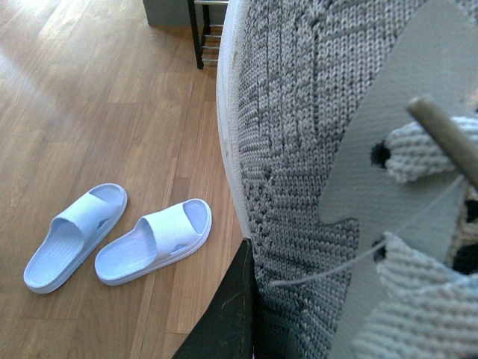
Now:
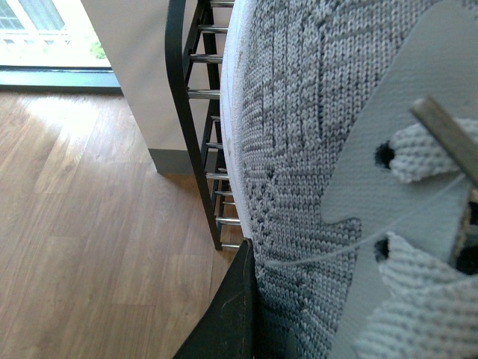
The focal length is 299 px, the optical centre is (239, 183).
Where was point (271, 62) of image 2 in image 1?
moved
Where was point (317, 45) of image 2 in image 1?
moved
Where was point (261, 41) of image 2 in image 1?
moved
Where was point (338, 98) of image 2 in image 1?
moved
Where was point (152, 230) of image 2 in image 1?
hidden
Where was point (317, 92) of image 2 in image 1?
moved
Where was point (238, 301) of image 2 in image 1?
on the gripper
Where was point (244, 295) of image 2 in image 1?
on the gripper
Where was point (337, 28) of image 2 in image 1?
moved
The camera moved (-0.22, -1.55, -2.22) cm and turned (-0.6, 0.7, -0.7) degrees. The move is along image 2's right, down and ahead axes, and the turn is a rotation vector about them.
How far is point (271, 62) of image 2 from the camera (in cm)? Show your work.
Match in image 1: it moved, so can't triangulate
Estimated depth ≈ 7.5 cm
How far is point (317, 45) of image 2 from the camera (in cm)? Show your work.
Match in image 1: it moved, so can't triangulate
Estimated depth ≈ 6.6 cm
